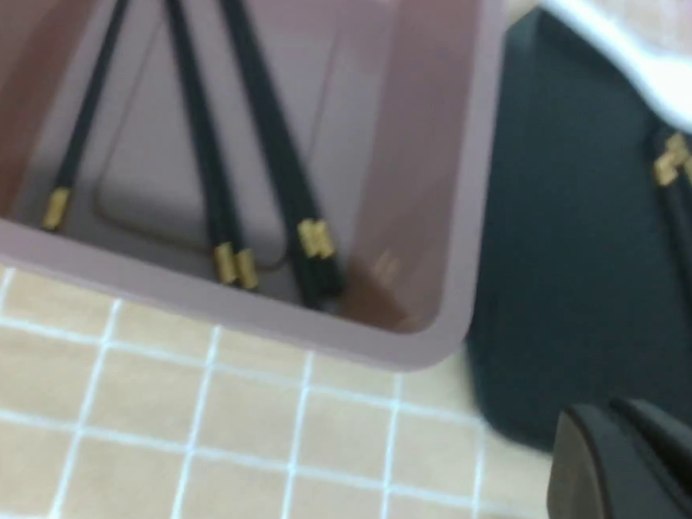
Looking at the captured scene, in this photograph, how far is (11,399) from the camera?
0.981 ft

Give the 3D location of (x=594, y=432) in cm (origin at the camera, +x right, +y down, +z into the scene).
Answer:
(3.6, 2.5, 10.4)

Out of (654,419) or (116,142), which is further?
(116,142)

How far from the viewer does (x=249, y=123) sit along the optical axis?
1.303 ft

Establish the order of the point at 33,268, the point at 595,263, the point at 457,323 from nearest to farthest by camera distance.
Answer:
1. the point at 33,268
2. the point at 457,323
3. the point at 595,263

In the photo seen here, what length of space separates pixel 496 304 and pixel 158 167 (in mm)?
195

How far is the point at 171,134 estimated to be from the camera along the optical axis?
0.377m

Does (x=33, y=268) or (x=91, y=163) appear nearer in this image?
(x=33, y=268)

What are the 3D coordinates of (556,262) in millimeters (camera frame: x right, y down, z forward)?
(124, 2, 430)

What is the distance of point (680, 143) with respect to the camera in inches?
20.08

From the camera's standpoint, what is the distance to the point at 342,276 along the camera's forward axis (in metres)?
0.375

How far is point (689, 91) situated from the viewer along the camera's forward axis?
1.662ft

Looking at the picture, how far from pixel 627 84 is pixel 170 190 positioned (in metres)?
0.336

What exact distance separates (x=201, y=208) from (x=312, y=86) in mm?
109

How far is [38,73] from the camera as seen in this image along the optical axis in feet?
1.121

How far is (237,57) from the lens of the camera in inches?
16.10

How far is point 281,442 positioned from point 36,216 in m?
0.156

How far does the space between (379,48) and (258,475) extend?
0.271m

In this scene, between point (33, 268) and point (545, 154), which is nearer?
point (33, 268)

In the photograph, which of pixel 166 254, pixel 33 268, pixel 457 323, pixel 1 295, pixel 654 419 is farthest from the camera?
pixel 166 254

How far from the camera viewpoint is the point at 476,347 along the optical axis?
15.00 inches

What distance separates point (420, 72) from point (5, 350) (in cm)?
25.6

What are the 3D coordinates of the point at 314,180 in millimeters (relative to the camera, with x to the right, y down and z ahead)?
(-18, -44, 397)
